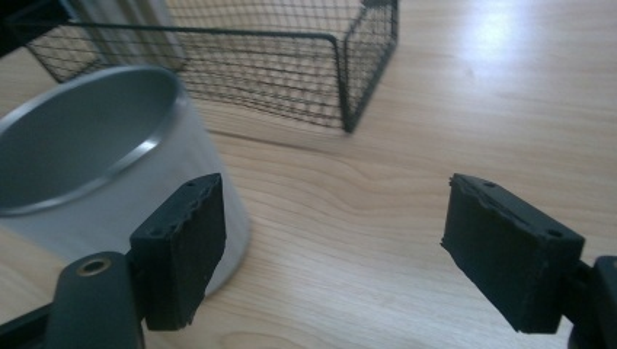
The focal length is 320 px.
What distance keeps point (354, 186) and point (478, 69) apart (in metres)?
0.164

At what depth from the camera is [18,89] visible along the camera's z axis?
0.408 metres

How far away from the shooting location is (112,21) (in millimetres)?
297

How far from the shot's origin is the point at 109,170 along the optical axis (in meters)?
0.101

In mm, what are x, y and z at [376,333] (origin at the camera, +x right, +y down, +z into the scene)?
(32, 76, 150)

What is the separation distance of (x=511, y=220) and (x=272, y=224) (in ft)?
0.492

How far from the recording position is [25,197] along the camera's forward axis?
13.7cm

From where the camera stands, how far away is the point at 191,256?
0.071m

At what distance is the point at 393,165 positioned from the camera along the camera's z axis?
21.7 centimetres

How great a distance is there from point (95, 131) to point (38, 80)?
366 millimetres

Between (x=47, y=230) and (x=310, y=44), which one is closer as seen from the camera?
(x=47, y=230)

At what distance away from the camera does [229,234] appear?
165 millimetres

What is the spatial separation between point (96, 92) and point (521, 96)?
28.1 cm

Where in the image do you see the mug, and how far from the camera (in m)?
(95, 146), 0.168 m

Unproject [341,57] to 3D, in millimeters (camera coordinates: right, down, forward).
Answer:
(21, -73, 197)

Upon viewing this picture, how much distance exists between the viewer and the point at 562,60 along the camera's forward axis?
259 mm

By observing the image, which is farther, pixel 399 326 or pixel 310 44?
pixel 310 44

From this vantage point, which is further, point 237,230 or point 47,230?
point 237,230
